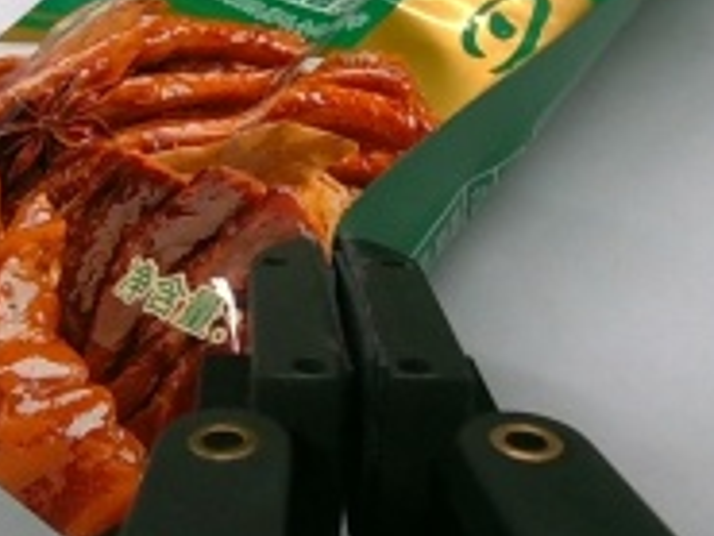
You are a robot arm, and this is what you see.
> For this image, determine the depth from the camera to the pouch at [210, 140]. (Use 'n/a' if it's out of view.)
About 14.2 cm.
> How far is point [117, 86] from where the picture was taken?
About 16.1 cm.
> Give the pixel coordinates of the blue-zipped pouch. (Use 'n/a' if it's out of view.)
n/a
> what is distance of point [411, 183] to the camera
About 12.8 cm.
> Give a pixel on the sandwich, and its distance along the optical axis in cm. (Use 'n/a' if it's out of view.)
n/a
